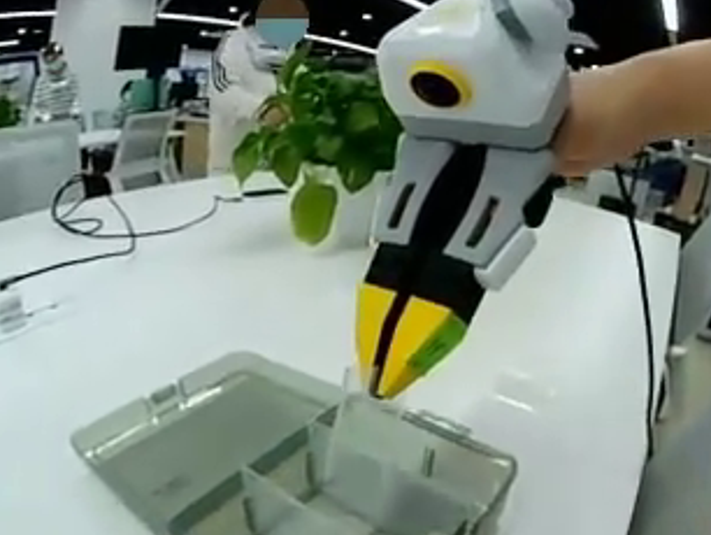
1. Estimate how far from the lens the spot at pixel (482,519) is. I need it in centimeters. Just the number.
21.4
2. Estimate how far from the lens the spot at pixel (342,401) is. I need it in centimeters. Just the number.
30.9
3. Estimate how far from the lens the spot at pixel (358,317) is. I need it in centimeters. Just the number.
22.9
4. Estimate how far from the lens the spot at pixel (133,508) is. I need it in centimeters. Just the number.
21.7
